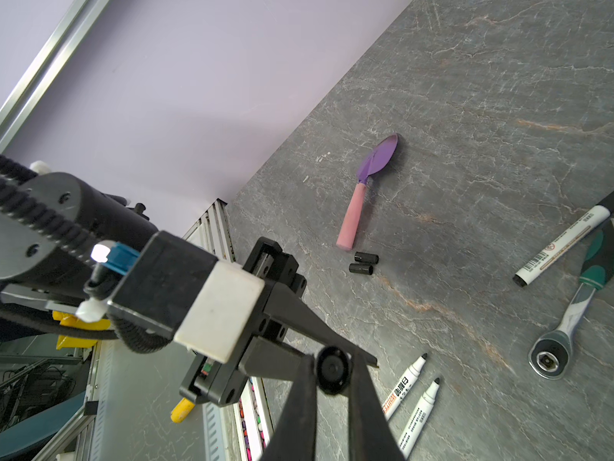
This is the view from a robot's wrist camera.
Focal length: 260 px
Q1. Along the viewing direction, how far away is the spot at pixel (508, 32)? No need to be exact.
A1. about 37 centimeters

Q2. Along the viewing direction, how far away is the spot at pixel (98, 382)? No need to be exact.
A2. about 75 centimeters

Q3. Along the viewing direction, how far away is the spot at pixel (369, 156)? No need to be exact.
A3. about 44 centimeters

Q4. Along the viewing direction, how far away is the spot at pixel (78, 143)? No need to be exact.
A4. about 55 centimeters

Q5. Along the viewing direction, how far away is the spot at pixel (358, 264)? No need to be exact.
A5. about 37 centimeters

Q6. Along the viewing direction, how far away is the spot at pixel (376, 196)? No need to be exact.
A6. about 41 centimeters

